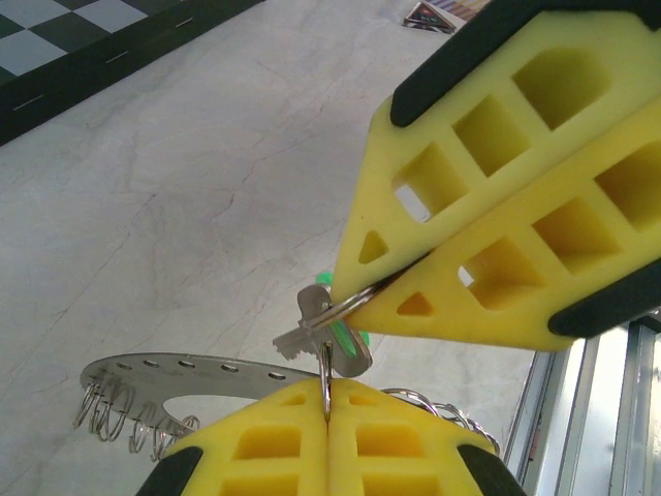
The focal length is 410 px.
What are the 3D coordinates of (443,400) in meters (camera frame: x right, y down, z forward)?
(0.072, 0.091, 0.243)

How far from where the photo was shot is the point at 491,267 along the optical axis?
0.08 m

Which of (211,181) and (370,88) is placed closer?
(211,181)

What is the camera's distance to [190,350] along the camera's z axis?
23.1 cm

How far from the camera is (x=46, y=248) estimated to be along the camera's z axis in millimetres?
248

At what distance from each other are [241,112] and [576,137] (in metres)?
0.33

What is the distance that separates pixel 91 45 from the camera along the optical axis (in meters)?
0.30

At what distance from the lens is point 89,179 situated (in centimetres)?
28.2

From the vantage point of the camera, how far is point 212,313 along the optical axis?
24.6cm

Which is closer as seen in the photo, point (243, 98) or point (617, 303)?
point (617, 303)

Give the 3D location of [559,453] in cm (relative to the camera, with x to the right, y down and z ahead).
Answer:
(14.0, 12.2, 24.0)

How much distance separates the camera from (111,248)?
10.09 inches

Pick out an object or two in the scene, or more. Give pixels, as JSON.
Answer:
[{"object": "keyring", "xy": [121, 406]}]

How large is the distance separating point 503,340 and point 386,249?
0.03 m

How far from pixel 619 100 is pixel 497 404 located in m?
0.23

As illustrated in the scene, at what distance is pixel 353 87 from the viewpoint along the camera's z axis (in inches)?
15.90

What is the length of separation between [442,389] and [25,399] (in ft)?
0.75
